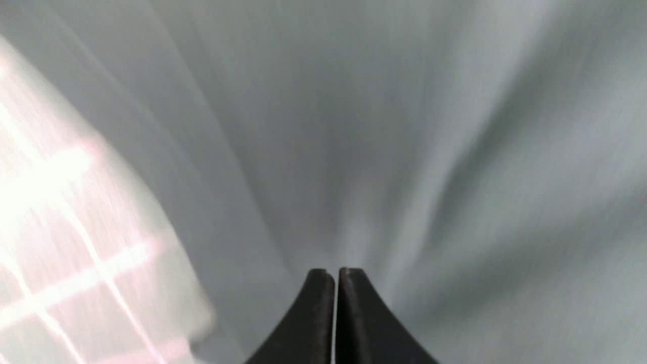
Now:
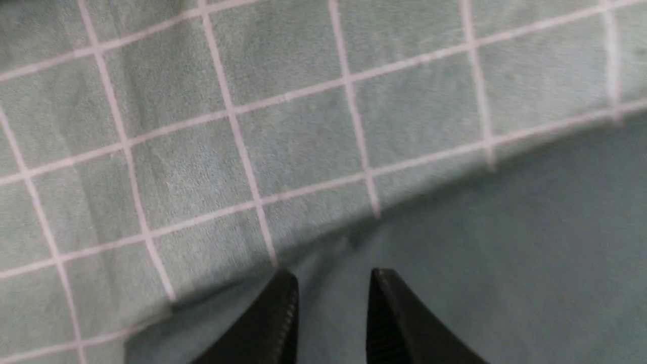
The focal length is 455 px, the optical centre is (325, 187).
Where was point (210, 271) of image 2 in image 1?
out of view
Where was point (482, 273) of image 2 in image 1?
out of view
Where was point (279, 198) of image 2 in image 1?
out of view
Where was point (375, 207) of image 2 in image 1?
out of view
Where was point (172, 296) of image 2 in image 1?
out of view
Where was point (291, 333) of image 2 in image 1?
on the gripper
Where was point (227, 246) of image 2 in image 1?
out of view
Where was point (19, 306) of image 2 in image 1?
out of view
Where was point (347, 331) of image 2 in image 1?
out of view
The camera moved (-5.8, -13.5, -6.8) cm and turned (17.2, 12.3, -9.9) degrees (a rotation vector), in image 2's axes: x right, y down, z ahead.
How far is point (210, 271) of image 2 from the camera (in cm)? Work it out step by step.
Match in image 1: out of view, so can't triangulate
Estimated depth ~ 19.7 cm
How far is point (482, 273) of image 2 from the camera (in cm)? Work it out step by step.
Match in image 1: out of view, so can't triangulate
Estimated depth ~ 18.9 cm
